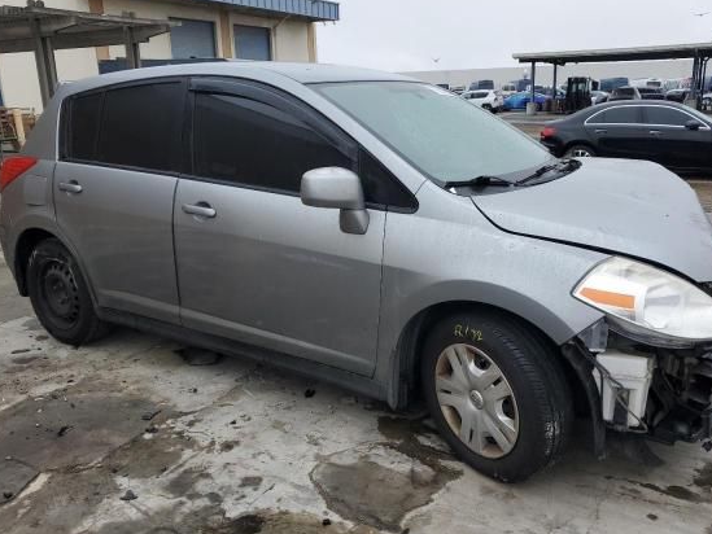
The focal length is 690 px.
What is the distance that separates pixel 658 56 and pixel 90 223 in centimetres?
3405

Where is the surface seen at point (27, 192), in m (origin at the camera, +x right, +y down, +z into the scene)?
(-2.13, -0.48, 4.59)

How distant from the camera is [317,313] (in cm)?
332

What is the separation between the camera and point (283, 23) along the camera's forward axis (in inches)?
985

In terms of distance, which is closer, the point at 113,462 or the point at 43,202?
the point at 113,462

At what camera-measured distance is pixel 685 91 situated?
3839 cm

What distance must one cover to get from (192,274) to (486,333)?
1.73 m

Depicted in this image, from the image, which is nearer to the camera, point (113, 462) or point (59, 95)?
point (113, 462)

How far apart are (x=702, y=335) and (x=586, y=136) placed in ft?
36.9

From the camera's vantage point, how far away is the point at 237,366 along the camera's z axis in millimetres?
4339

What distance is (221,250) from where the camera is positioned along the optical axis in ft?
11.8

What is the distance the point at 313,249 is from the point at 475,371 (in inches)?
36.9

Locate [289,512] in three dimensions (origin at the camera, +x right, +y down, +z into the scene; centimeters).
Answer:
(-27, 101, 286)

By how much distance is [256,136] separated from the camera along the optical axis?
138 inches

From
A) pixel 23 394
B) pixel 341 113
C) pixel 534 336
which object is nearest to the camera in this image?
pixel 534 336

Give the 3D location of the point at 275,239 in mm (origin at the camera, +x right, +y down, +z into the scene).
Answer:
(-387, -134, 3366)

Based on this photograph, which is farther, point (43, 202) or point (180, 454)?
point (43, 202)

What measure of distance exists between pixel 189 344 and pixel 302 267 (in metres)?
1.13

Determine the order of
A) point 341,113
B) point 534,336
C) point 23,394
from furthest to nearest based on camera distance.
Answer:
point 23,394
point 341,113
point 534,336

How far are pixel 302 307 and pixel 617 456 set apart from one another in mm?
1629

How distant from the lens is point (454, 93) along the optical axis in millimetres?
4270

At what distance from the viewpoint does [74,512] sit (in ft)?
9.59

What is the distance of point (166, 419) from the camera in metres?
3.71
